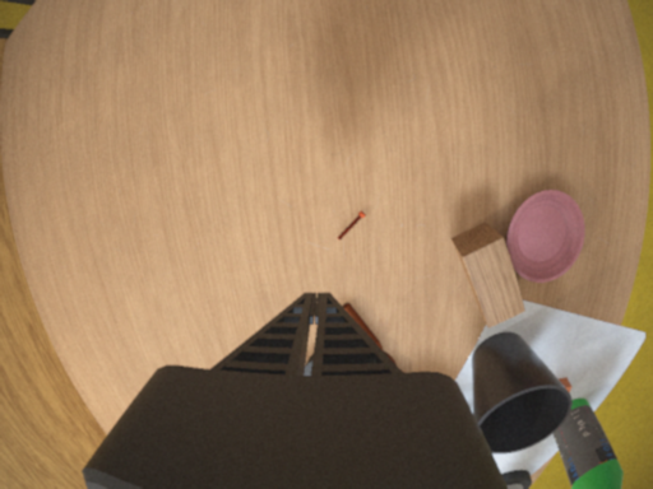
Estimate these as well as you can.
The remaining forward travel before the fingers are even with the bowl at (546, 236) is 6.8 cm.
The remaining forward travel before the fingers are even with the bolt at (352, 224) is 10.1 cm.
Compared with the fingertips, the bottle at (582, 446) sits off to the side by 29.7 cm to the right.
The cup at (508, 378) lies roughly 16.7 cm from the fingertips.
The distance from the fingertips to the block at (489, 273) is 12.8 cm.
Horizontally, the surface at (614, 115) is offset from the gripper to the right.
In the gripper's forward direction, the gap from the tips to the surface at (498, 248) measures 3.7 cm.
